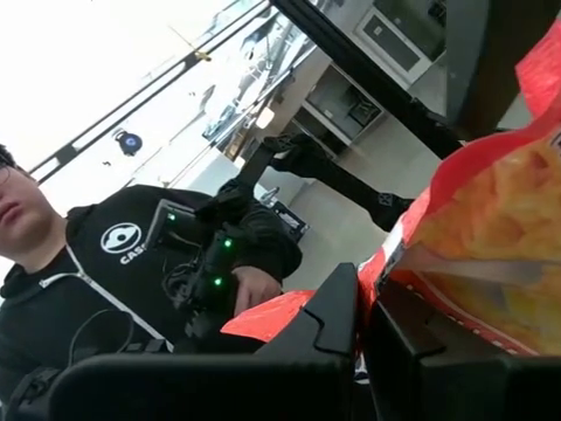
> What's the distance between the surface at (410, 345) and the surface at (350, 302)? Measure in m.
0.019 m
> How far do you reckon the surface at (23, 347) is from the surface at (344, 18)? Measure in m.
5.403 m
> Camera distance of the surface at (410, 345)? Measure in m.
0.060 m
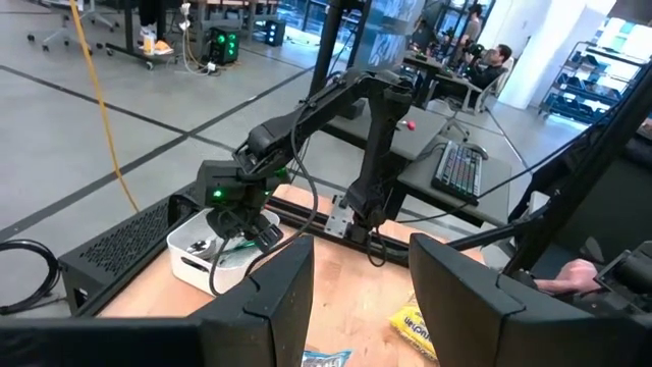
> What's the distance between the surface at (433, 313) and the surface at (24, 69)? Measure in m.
4.344 m
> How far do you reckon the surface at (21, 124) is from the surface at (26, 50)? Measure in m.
1.807 m
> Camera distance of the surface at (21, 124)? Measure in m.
2.365 m
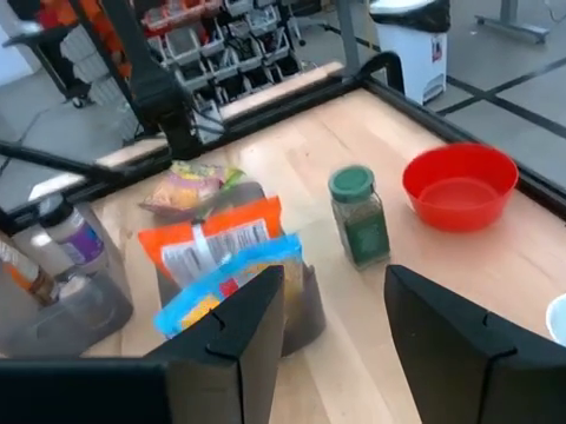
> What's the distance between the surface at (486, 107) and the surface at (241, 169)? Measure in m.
1.951 m
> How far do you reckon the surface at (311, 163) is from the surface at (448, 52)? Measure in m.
2.690 m
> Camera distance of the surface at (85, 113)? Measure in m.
3.824 m
